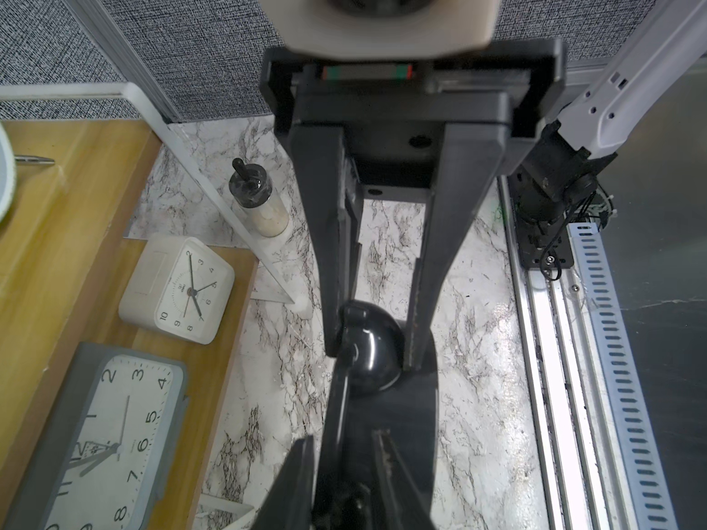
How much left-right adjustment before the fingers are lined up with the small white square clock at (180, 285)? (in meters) Left 0.137 metres
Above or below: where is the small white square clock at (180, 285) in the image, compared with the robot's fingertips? Above
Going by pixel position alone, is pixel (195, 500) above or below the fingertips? Below
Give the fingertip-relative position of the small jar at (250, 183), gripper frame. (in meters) Left 0.129 metres, then up 0.001 metres, then forward 0.399 metres
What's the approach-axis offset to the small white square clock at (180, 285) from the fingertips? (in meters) 0.171 metres
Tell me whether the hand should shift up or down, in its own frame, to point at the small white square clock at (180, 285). Down
